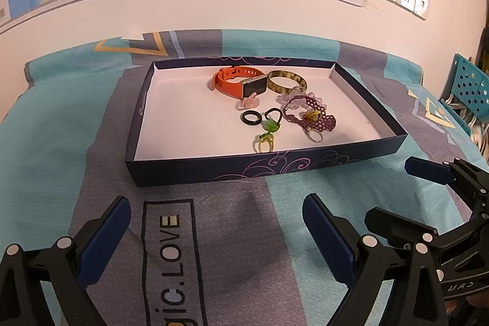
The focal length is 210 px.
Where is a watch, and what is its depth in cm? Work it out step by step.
Location: (255, 82)
Edge pixels: (212, 80), (266, 84)
Size in pixels = √((266 - 212)² + (84 - 80)²) = 54 px
Actual size ≈ 7.1 cm
Depth = focal length · actual size / size in pixels = 210 · 7.1 / 54 = 27.6 cm
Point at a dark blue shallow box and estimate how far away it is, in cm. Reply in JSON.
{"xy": [151, 172], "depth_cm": 15.6}
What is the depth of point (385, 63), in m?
0.395
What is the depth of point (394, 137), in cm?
17.3
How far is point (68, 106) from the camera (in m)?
0.257
